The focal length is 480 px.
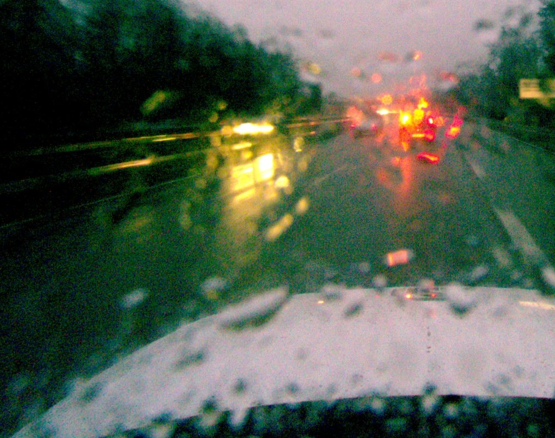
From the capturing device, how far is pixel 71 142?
1140 cm

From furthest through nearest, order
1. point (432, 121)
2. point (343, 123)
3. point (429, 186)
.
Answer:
point (343, 123) > point (432, 121) > point (429, 186)

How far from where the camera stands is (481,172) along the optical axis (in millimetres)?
10491

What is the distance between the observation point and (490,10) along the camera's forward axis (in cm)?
3633

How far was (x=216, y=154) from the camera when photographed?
1758 centimetres

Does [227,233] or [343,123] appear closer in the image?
[227,233]

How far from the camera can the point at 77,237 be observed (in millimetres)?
7356

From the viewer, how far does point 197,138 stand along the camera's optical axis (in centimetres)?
1634

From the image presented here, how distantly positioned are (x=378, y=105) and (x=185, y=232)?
881 inches

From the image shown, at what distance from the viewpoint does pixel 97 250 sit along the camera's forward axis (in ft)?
21.9

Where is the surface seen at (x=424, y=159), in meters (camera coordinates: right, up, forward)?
(5.64, 2.12, 18.24)

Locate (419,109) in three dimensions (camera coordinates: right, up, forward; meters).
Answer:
(5.48, 4.11, 18.11)

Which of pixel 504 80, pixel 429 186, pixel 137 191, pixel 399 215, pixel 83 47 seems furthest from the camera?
pixel 504 80

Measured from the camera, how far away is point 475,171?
418 inches

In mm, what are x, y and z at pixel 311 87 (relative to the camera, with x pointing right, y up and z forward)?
(1858, 7720, 28910)

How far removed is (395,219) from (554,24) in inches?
1514

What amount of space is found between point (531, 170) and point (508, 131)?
4.03 metres

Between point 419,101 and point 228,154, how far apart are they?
737cm

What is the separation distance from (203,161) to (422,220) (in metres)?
9.96

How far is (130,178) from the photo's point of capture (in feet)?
40.8

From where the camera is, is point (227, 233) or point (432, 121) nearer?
point (227, 233)

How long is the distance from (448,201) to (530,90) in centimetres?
3623
